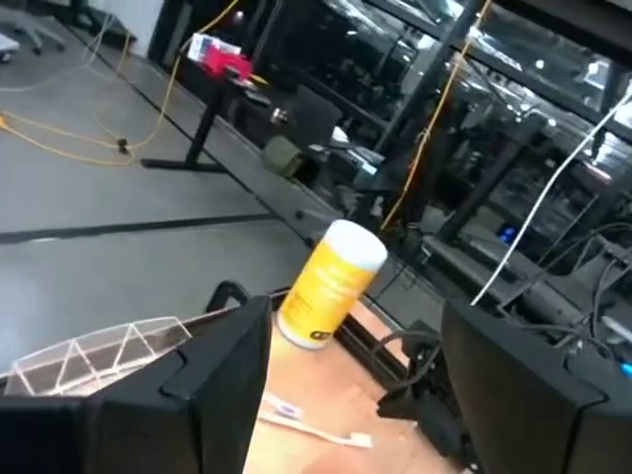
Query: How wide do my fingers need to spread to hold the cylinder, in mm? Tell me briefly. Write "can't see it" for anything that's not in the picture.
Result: Around 104 mm across.
